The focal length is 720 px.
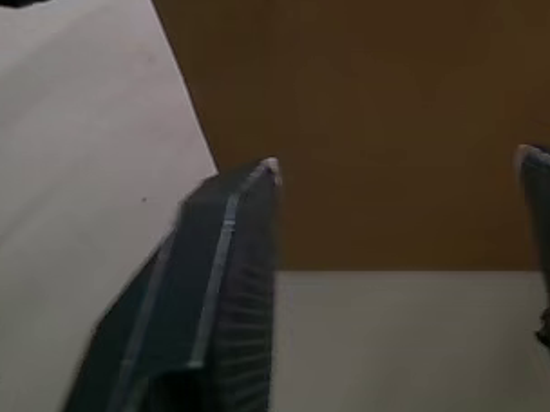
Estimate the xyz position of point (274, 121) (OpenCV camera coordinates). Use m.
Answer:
(0.000, -0.030, 0.252)

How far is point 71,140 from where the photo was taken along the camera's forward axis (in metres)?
0.43

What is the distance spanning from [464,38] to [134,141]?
0.24m

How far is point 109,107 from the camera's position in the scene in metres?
0.44

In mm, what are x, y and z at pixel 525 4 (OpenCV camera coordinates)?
(70, -56, 188)

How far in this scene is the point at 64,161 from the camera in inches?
16.42

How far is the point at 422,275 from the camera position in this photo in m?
0.27

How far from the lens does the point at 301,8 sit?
219 mm

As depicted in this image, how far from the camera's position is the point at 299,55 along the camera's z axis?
230 mm

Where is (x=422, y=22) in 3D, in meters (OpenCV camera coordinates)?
(0.044, -0.055, 0.206)

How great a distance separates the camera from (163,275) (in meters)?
0.07

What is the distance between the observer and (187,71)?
25.0cm

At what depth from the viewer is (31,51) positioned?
528 mm
